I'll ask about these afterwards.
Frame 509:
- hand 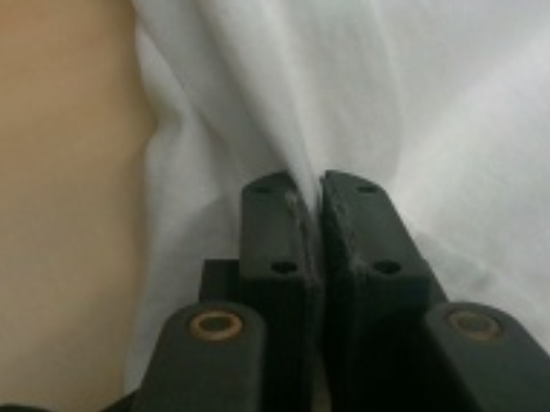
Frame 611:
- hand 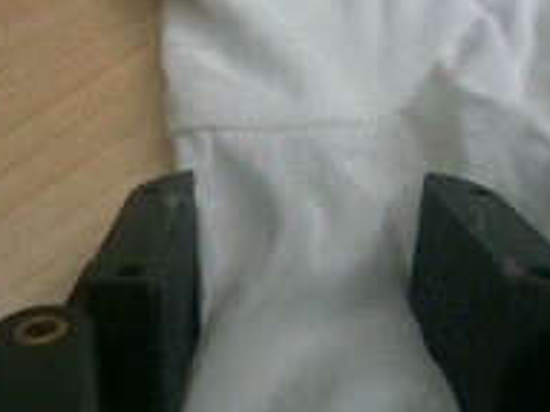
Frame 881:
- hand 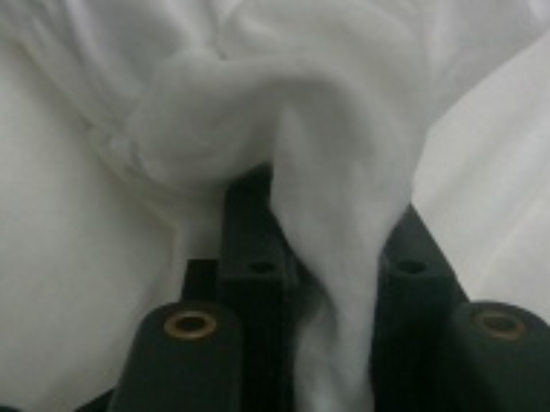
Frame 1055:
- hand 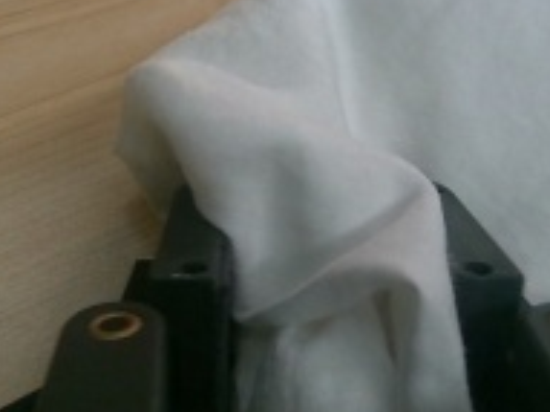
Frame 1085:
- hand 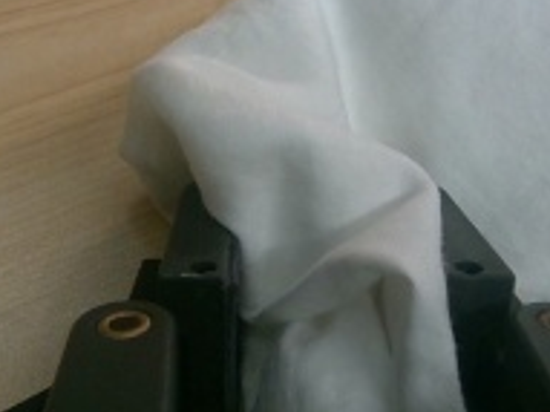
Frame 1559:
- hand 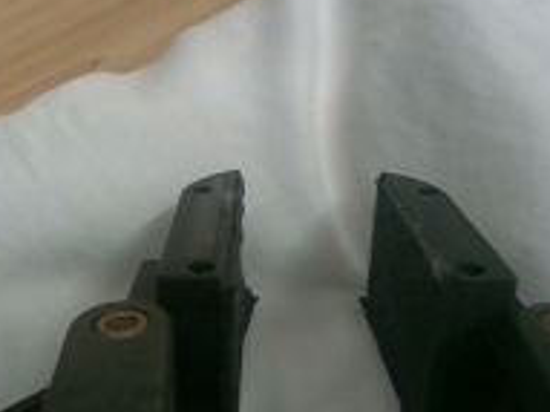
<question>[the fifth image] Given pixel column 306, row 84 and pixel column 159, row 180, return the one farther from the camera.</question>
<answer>Pixel column 306, row 84</answer>
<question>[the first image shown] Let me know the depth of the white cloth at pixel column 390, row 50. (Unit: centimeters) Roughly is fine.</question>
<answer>About 12 cm</answer>
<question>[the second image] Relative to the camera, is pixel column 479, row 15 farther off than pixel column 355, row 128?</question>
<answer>Yes</answer>
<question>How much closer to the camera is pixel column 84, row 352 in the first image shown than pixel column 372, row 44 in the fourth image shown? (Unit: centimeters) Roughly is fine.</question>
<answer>3 cm</answer>
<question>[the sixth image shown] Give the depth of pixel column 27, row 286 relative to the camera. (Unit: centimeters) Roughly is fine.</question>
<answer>About 12 cm</answer>
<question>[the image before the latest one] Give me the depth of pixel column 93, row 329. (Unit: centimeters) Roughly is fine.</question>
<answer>About 7 cm</answer>
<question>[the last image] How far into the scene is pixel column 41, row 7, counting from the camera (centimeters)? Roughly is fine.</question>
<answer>About 23 cm</answer>
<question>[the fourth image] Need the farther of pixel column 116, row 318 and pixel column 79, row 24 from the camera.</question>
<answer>Pixel column 79, row 24</answer>
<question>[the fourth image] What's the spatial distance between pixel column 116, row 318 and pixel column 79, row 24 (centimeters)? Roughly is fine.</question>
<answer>About 8 cm</answer>
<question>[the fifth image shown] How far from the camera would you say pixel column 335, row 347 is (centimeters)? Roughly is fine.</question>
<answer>About 9 cm</answer>
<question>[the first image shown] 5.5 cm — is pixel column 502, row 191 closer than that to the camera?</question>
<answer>No</answer>
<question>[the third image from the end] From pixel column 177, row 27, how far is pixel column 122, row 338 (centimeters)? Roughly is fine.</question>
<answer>About 8 cm</answer>
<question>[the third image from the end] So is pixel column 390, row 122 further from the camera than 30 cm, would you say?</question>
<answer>No</answer>
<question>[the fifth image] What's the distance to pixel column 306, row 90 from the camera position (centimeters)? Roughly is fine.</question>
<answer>About 12 cm</answer>
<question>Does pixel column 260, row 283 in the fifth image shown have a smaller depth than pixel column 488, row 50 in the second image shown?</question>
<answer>Yes</answer>
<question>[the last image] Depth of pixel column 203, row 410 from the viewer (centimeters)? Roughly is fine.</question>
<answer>About 8 cm</answer>
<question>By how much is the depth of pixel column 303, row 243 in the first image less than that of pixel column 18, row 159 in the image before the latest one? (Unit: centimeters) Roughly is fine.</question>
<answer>3 cm</answer>
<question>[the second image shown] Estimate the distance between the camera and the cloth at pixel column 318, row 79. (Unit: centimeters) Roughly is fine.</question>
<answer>About 12 cm</answer>
